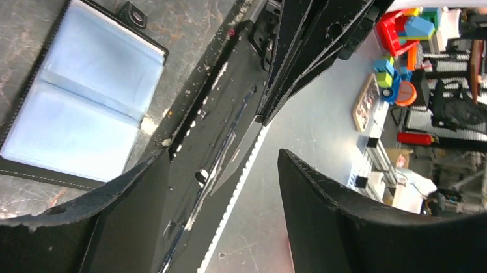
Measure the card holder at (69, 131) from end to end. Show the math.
True size ≈ 15.4 cm
Opposite edges: (45, 182), (125, 23)
Size in the image = √((125 - 45)² + (182 - 23)²) = 178 px
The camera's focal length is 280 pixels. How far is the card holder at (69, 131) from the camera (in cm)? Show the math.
Depth = focal length × true size / size in the image = 280 × 15.4 / 178 = 24.2 cm
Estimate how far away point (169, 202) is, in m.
0.318
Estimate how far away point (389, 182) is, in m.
0.838
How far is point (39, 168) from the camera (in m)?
0.223
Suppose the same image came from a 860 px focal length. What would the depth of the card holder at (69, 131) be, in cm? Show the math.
Depth = focal length × true size / size in the image = 860 × 15.4 / 178 = 74.4 cm
